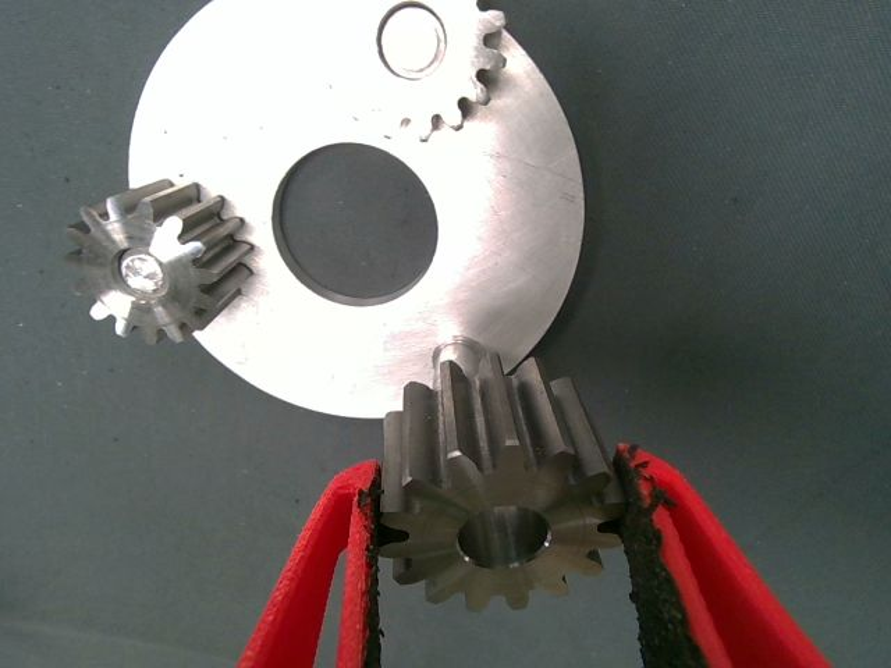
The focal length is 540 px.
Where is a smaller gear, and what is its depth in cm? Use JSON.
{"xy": [435, 42], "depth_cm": 11.9}
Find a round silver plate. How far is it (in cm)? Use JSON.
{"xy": [265, 82], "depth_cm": 14.4}
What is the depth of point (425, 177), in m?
0.16
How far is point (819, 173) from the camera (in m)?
0.16
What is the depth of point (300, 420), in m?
0.20
